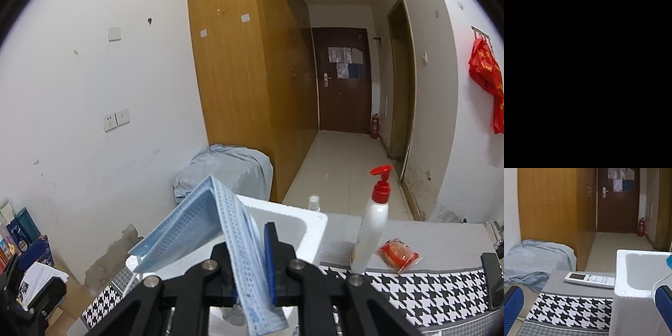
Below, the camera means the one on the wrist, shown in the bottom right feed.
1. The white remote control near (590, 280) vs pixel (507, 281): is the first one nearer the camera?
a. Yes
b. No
a
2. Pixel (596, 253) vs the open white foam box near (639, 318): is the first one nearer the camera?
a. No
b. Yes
a
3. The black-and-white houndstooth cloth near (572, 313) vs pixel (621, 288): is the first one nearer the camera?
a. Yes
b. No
b
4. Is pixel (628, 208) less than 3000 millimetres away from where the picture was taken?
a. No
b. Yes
a
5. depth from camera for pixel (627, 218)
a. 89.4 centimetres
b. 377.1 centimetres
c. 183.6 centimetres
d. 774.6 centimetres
b
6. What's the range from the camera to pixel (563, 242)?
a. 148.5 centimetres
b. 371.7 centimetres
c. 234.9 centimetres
a
